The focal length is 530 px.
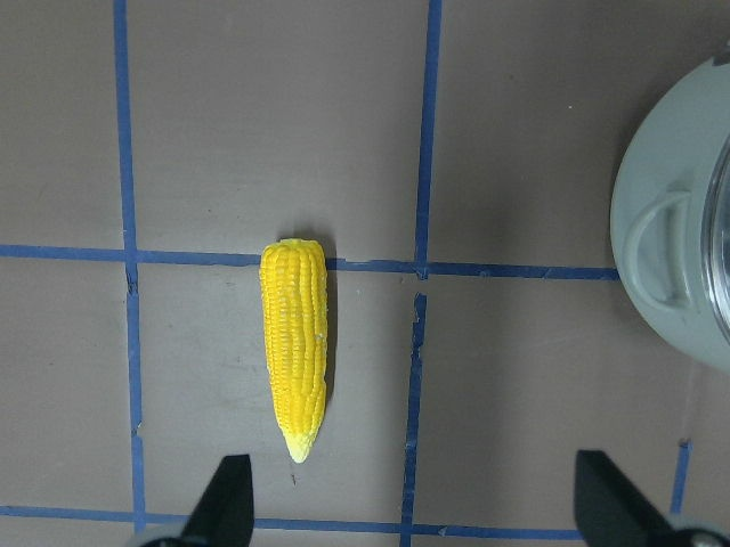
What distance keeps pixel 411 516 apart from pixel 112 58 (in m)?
0.456

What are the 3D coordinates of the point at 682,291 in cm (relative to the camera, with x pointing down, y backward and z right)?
(1.0, -33.3, 19.8)

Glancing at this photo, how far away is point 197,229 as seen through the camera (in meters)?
0.430

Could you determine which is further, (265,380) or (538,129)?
(265,380)

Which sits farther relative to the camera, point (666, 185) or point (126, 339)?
point (126, 339)

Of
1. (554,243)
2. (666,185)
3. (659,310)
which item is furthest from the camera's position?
(554,243)

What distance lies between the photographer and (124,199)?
426 mm

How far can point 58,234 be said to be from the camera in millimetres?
432

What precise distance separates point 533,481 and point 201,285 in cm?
33.4

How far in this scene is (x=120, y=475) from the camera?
0.469m

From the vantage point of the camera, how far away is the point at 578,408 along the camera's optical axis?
1.493 ft

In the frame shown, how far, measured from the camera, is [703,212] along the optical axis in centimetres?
30.8

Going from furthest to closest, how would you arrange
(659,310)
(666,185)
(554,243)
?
(554,243)
(659,310)
(666,185)

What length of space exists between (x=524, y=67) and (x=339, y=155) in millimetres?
157

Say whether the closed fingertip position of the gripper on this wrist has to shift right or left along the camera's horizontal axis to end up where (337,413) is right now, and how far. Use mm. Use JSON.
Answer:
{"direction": "left", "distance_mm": 39}

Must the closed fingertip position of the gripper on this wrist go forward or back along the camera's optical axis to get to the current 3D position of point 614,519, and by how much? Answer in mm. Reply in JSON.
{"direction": "back", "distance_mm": 39}

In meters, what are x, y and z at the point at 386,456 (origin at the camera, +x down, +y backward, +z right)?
(0.159, -0.464, 0.016)

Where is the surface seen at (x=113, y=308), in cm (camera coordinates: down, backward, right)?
(2.7, -44.2, -21.3)

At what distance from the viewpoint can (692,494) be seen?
46.8 centimetres

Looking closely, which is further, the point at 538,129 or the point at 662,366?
the point at 662,366

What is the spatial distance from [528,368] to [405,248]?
0.147 meters

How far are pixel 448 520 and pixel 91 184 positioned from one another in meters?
0.419

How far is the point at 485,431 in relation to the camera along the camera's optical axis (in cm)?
45.9

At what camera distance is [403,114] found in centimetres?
41.3

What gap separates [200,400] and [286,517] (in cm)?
13.3

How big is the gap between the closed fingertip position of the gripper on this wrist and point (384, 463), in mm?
324

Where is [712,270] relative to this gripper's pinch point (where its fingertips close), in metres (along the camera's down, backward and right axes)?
(-0.060, -0.153, 0.192)
